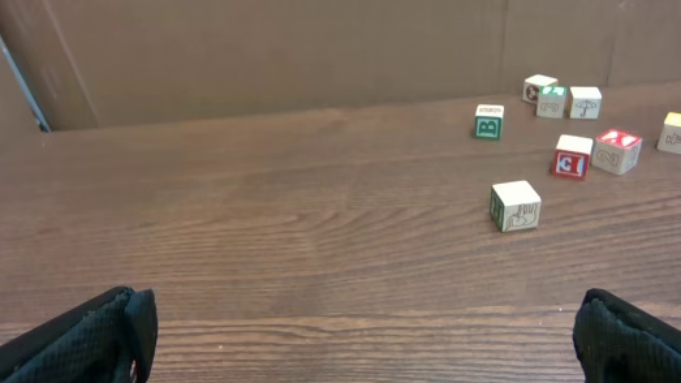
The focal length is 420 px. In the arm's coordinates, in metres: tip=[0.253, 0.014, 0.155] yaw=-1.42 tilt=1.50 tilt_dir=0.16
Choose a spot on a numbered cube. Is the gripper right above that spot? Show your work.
Numbered cube: pixel (617, 143)
Going straight down, the gripper lands: below the image
Offset right in the image ≈ 0.242 m
Offset up in the image ≈ 0.288 m
Image right, in the arm's axes = (cos(yaw), sin(yaw)) = (cos(-1.42), sin(-1.42)) = (0.150, -0.989)
Image up, in the arm's axes = (-sin(yaw), cos(yaw)) = (0.989, 0.150)
Move = offset right * image right + offset up * image up = 0.242 * (0.150, -0.989) + 0.288 * (0.989, 0.150) = (0.321, -0.196) m
Target = tip + move = (0.253, 0.014) + (0.321, -0.196) = (0.574, -0.182) m
Distance to move = sqrt(0.321^2 + (-0.196)^2) = 0.376 m
Lined up (within 0.02 m)? 0.376 >= 0.02, so no
